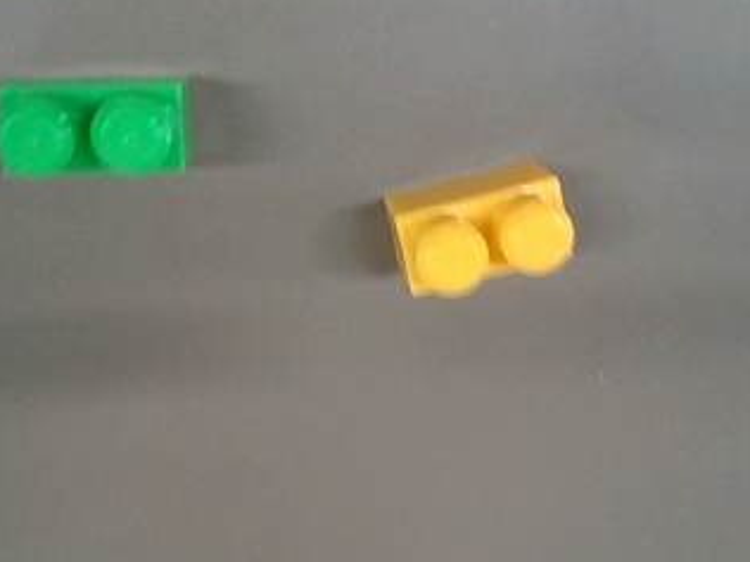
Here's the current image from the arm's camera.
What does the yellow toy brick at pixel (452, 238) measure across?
Roughly 3.8 centimeters.

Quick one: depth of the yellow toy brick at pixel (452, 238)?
Roughly 32.7 centimeters.

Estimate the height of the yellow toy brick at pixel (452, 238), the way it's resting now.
Roughly 4.8 centimeters.

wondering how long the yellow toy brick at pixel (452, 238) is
Roughly 6.3 centimeters.

